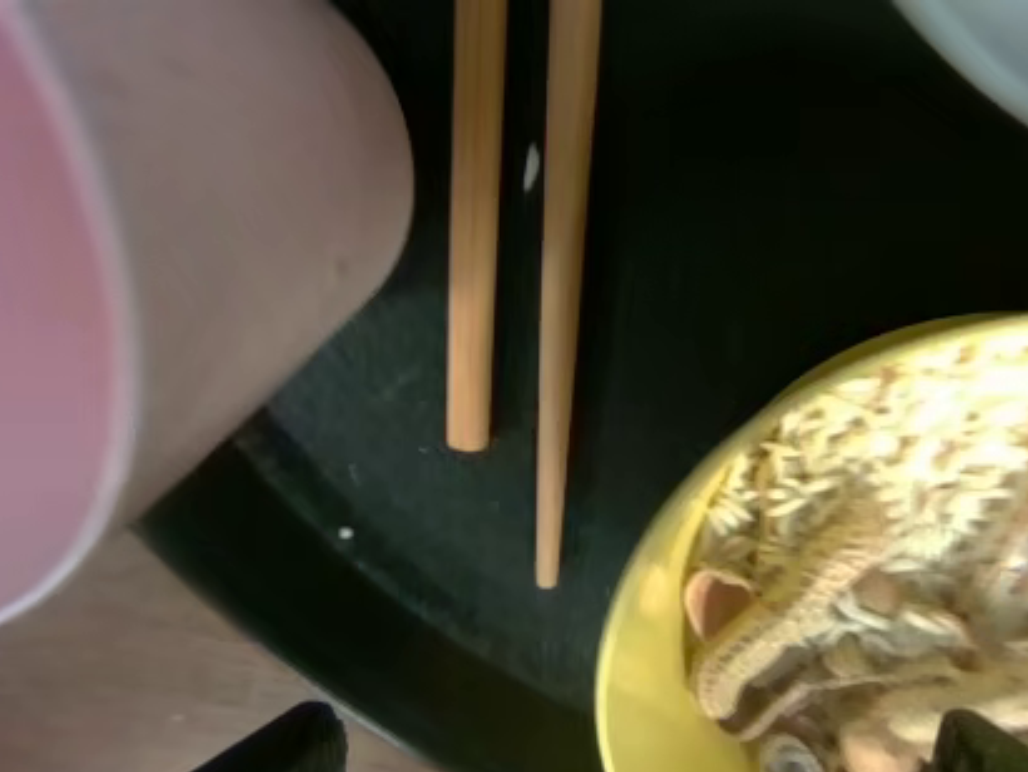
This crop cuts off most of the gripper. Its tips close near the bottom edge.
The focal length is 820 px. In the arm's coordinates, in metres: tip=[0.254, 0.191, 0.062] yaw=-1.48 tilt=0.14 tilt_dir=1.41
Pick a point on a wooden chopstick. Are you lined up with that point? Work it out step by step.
Wooden chopstick: pixel (565, 99)
Spot straight below the gripper: (682, 492)
Gap right in the picture ≈ -0.020 m
Gap up in the picture ≈ 0.070 m
Picture right, in the arm's axes = (cos(yaw), sin(yaw)) = (cos(-1.48), sin(-1.48)) = (0.091, -0.996)
Picture up, in the arm's axes = (-sin(yaw), cos(yaw)) = (0.996, 0.091)
Move = gap right × picture right + gap up × picture up = -0.020 × (0.091, -0.996) + 0.070 × (0.996, 0.091) = (0.068, 0.026) m
New position = tip + move = (0.254, 0.191) + (0.068, 0.026) = (0.322, 0.217) m
Length of the move = √(0.068² + 0.026²) = 0.073 m
Lined up (within 0.02 m)? 0.073 ≥ 0.02, so no
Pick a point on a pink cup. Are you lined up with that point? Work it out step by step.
Pink cup: pixel (124, 161)
Spot straight below the gripper: (682, 492)
Gap right in the picture ≈ -0.038 m
Gap up in the picture ≈ 0.065 m
Picture right, in the arm's axes = (cos(yaw), sin(yaw)) = (cos(-1.48), sin(-1.48)) = (0.091, -0.996)
Picture up, in the arm's axes = (-sin(yaw), cos(yaw)) = (0.996, 0.091)
Move = gap right × picture right + gap up × picture up = -0.038 × (0.091, -0.996) + 0.065 × (0.996, 0.091) = (0.061, 0.044) m
New position = tip + move = (0.254, 0.191) + (0.061, 0.044) = (0.315, 0.235) m
Length of the move = √(0.061² + 0.044²) = 0.075 m
Lined up (within 0.02 m)? 0.075 ≥ 0.02, so no
